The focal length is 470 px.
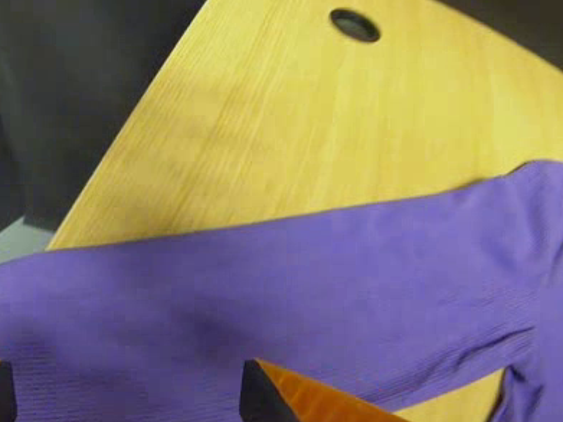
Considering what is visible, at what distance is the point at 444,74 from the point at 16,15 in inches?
23.06

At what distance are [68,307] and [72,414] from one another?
6.9 centimetres

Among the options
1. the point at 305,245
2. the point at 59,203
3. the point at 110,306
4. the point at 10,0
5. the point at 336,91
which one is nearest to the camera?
the point at 110,306

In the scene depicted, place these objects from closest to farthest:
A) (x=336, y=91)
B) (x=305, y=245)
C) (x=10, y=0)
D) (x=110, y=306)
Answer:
(x=110, y=306), (x=305, y=245), (x=336, y=91), (x=10, y=0)

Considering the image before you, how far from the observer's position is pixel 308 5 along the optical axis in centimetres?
45.8

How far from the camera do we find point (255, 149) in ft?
1.099

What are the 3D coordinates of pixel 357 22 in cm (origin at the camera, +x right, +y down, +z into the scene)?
(9.8, -22.8, 47.1)

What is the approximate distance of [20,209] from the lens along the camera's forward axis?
34.62 inches

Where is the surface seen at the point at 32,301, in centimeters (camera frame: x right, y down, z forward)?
(-13.5, 6.1, 22.5)

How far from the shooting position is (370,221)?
0.334m

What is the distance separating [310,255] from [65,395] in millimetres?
176

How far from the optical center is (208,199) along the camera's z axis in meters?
0.300

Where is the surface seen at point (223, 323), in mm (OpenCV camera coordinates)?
(-30, 74, 259)

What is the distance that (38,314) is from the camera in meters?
0.223

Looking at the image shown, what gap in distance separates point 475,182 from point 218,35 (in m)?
0.280

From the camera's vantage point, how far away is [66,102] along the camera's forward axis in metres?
0.695

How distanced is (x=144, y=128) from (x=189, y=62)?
0.090 meters

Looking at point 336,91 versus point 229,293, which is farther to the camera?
point 336,91

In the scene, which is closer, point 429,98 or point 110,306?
point 110,306

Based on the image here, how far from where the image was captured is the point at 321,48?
1.389 feet

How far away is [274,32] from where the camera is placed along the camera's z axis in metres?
0.414

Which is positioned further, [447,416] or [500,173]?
[500,173]

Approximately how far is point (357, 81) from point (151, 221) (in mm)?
253
